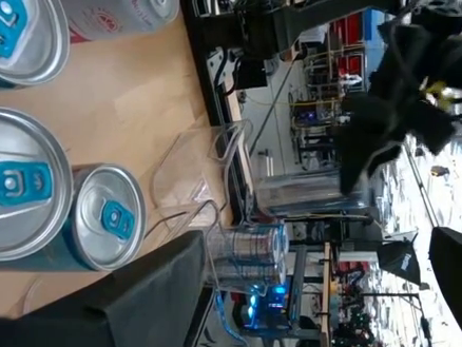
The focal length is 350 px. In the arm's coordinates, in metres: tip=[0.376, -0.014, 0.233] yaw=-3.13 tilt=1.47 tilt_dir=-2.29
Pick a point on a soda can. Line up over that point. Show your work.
Soda can: pixel (103, 19)
Where the gripper would land: (31, 259)
Gap right in the picture ≈ 0.041 m
Gap up in the picture ≈ 0.197 m
Picture right, in the arm's axes = (cos(yaw), sin(yaw)) = (cos(-3.13), sin(-3.13)) = (-1.000, -0.012)
Picture up, in the arm's axes = (-sin(yaw), cos(yaw)) = (0.012, -1.000)
Move = gap right * picture right + gap up * picture up = 0.041 * (-1.000, -0.012) + 0.197 * (0.012, -1.000) = (-0.039, -0.197) m
Target = tip + move = (0.376, -0.014) + (-0.039, -0.197) = (0.337, -0.211) m
Length of the move = sqrt((-0.039)^2 + (-0.197)^2) = 0.201 m
Already lined up (within 0.02 m)? 0.201 >= 0.02, so no
